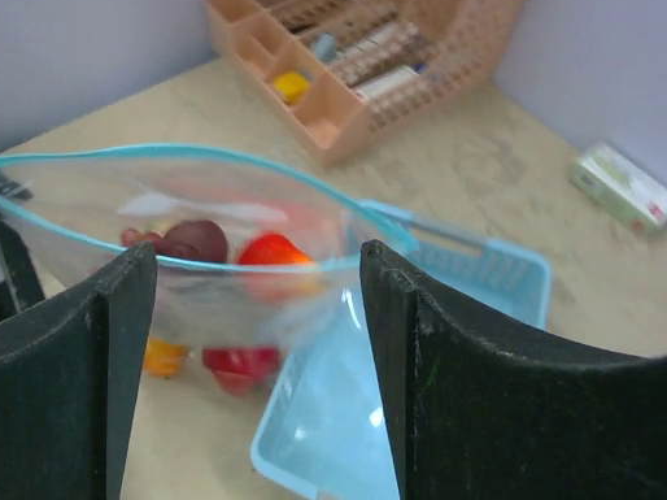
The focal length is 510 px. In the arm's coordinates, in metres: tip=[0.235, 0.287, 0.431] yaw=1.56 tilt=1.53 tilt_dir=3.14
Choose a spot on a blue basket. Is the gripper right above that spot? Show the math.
Blue basket: pixel (321, 442)
Going straight down, the gripper lands at: (289, 469)
Error right in the picture ≈ 0.032 m
Error up in the picture ≈ 0.024 m
Picture right, in the arm's axes = (cos(yaw), sin(yaw)) = (cos(1.56), sin(1.56)) = (0.011, 1.000)
Picture up, in the arm's axes = (-sin(yaw), cos(yaw)) = (-1.000, 0.011)
Move = error right * picture right + error up * picture up = 0.032 * (0.011, 1.000) + 0.024 * (-1.000, 0.011) = (-0.024, 0.032) m
New position = tip + move = (0.235, 0.287) + (-0.024, 0.032) = (0.211, 0.319) m
Length of the move = sqrt((-0.024)^2 + 0.032^2) = 0.040 m
Lined up (within 0.02 m)? 0.040 >= 0.02, so no
